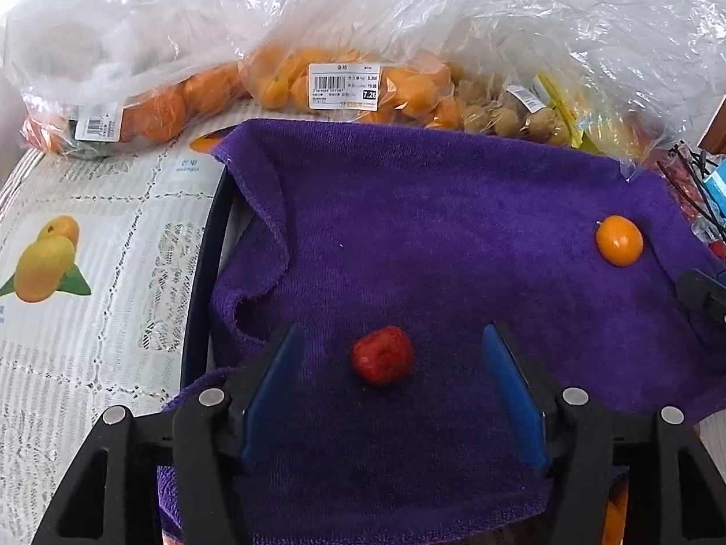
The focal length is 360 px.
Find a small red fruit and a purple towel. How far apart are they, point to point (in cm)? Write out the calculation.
Small red fruit: at (381, 357), depth ≈ 13.0 cm
Purple towel: at (435, 234), depth ≈ 20.2 cm
Gap in the image plane ≈ 5.5 cm
Depth gap = 20.2 - 13.0 = 7.2 cm
Total distance = √(gap in the image plane² + depth gap²) = √(5.5² + 7.2²) = 9.1 cm
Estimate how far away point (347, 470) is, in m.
0.115
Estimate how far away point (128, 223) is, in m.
0.169
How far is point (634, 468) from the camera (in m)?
0.056
